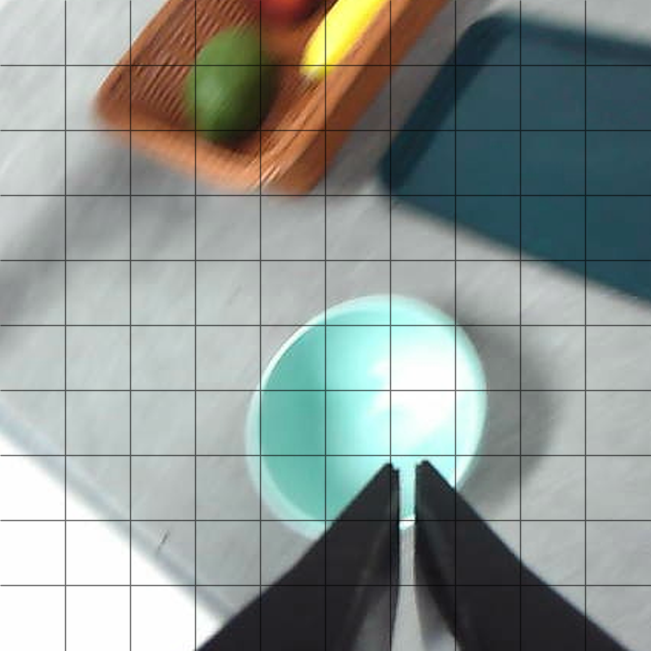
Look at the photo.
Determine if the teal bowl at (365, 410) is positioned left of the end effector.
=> Yes
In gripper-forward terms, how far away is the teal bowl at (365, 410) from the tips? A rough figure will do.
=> 24cm
